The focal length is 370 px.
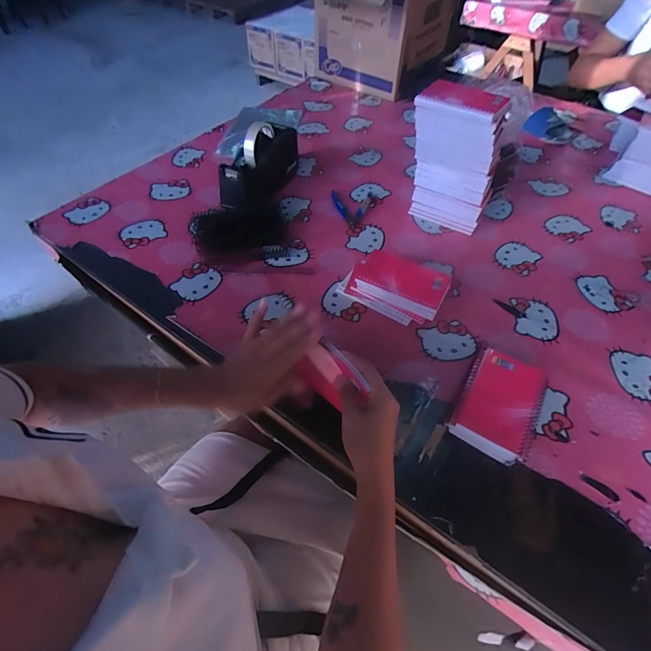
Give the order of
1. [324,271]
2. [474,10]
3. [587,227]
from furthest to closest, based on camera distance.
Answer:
[474,10]
[587,227]
[324,271]

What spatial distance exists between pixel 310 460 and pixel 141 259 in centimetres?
46.3

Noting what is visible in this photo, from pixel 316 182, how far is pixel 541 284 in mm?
495

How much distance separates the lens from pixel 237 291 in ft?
1.987

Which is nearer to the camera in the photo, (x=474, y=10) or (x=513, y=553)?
(x=513, y=553)

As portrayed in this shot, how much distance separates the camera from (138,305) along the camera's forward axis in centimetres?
59.5

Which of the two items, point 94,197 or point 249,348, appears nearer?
point 249,348

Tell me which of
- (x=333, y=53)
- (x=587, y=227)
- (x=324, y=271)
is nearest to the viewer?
(x=324, y=271)

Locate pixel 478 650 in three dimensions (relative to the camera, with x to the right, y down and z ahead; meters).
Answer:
(0.422, 0.895, 1.009)

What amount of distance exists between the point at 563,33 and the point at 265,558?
2520 millimetres

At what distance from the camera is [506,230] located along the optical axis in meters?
0.731

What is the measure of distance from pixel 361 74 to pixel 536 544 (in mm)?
1221

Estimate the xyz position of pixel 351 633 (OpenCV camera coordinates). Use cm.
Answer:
(2.2, 26.4, 31.3)

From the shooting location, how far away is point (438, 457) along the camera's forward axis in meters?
0.454

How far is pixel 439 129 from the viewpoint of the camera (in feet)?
2.038

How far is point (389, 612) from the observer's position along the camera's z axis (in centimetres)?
31.8

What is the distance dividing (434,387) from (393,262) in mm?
211

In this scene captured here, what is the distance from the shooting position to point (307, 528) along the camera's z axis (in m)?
0.558

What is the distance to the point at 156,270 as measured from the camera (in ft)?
2.099

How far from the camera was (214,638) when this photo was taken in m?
0.205

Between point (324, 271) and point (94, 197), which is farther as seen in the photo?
point (94, 197)

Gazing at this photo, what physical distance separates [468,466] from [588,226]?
1.957 feet

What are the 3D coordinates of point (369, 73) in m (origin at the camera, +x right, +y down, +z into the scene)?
(0.135, -0.772, 1.121)
